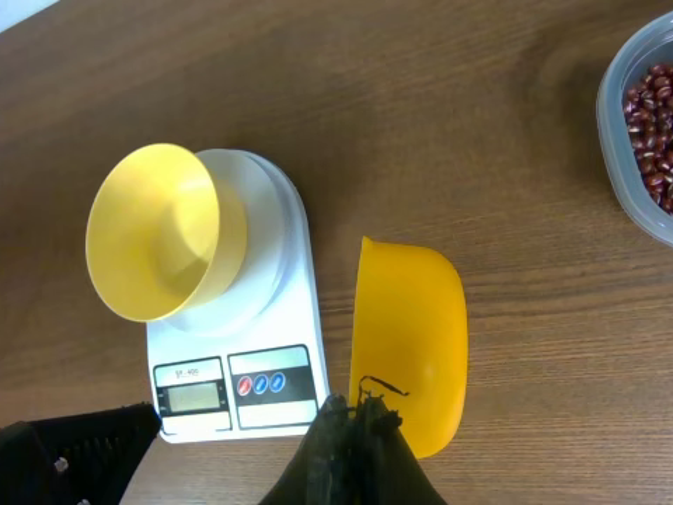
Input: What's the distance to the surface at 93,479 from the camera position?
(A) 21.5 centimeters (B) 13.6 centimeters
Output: (A)
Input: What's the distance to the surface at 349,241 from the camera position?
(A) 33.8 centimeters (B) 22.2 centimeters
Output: (A)
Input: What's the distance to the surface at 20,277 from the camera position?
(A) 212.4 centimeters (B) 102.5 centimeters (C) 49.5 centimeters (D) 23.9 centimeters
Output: (C)
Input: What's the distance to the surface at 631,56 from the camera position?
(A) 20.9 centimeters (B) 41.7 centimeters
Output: (A)
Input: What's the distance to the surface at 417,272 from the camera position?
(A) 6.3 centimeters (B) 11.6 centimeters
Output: (B)
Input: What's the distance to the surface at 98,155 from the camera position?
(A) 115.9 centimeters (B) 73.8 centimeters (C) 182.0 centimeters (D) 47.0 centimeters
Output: (D)
